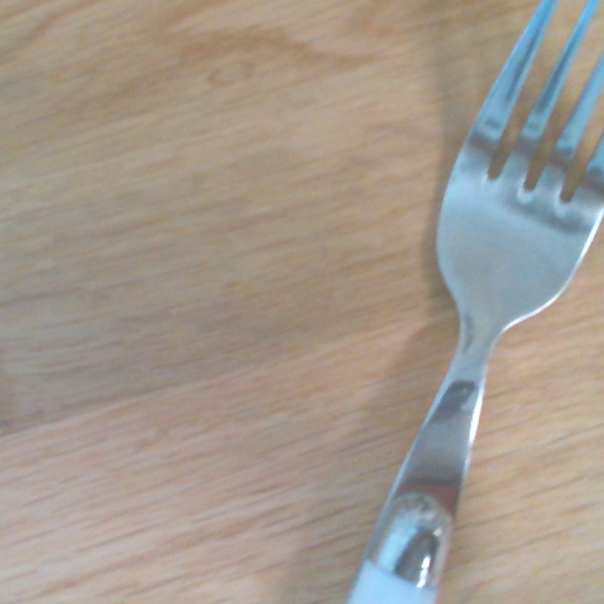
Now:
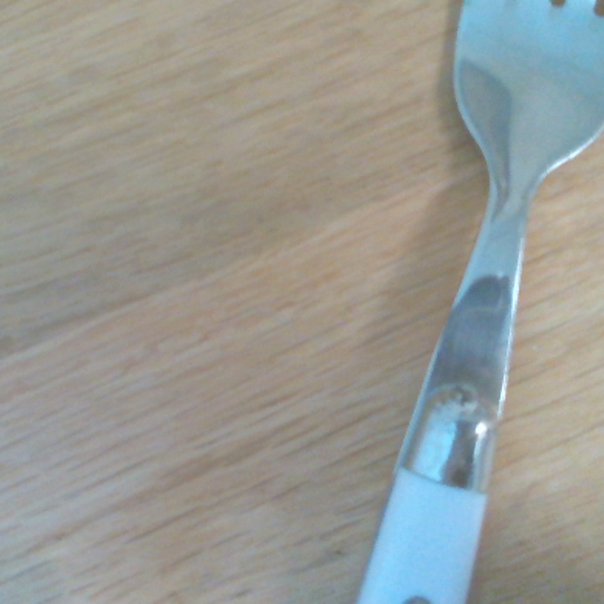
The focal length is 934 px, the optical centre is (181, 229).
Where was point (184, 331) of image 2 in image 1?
[192, 422]
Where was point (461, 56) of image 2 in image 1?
[444, 221]
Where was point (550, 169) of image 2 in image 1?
[512, 323]
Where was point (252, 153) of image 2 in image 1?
[263, 279]
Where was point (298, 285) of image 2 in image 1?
[291, 394]
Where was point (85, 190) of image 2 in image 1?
[121, 294]
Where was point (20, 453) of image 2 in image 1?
[43, 510]
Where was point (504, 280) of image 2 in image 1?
[466, 410]
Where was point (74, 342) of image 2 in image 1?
[98, 421]
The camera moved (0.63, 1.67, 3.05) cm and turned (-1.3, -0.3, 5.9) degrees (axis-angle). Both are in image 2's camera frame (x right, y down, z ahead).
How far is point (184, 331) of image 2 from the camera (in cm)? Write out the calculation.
Match in image 1: (192, 422)
Lens distortion: small
With the camera's turn undone = (192, 422) rotated by (1.3, 0.3, -5.9) degrees = (215, 398)
Disparity in y = 398 − 331 = 67 px
Pixels from centre = 398 − 229 = 169 px
Depth = (focal length × move down − pixels from centre × move ahead) ÷ disparity = (934 × 1.67 − 169 × 3.05) ÷ 67 = (1559.78 − 515.45) ÷ 67 = 1044.33 ÷ 67 = 15.6 cm
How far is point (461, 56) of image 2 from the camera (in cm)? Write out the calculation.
Match in image 1: (444, 221)
Lens distortion: small
With the camera's turn undone = (444, 221) rotated by (1.3, 0.3, -5.9) degrees = (446, 172)
Disparity in y = 172 − 56 = 116 px
Pixels from centre = 172 − 229 = -57 px
Depth = (focal length × move down − pixels from centre × move ahead) ÷ disparity = (934 × 1.67 − (-57) × 3.05) ÷ 116 = (1559.78 − (-173.85)) ÷ 116 = 1733.63 ÷ 116 = 14.9 cm
